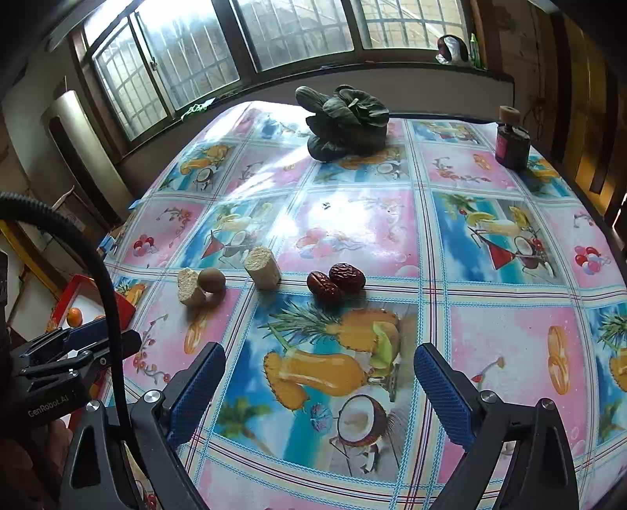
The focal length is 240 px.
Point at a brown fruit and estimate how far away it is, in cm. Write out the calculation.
Location: (347, 277)
Endpoints: (331, 266), (362, 287)
Span in the image = √((362 − 331)² + (287 − 266)²) = 37 px
Actual span ≈ 2.8 cm
Distance from the camera = focal length × actual span ÷ span in the image = 240 × 2.8 ÷ 37 = 18.2 cm
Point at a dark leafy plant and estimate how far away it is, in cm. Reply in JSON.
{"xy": [349, 122], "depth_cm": 30.4}
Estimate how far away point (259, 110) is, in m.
0.427
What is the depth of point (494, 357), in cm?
12.4
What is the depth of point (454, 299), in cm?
15.9
